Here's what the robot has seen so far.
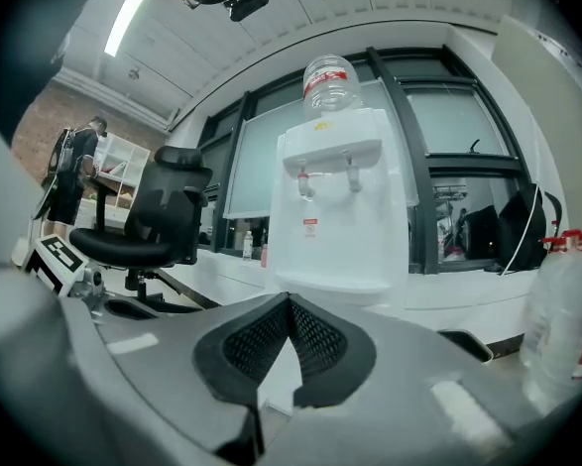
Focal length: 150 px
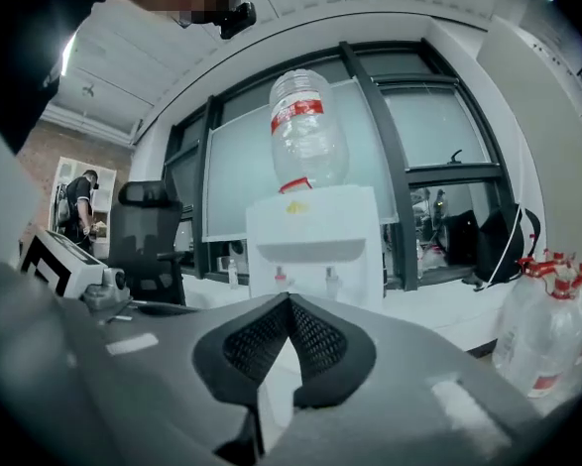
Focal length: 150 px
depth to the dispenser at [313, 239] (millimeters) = 289
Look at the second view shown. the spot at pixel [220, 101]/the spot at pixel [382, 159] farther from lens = spot at pixel [220, 101]
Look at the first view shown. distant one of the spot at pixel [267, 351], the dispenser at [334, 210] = dispenser at [334, 210]
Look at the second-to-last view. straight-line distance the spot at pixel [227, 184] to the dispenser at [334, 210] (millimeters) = 1451
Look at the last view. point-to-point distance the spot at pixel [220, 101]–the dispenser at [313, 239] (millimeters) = 2255
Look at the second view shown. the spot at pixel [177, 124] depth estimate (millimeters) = 1665
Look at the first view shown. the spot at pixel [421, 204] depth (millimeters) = 675
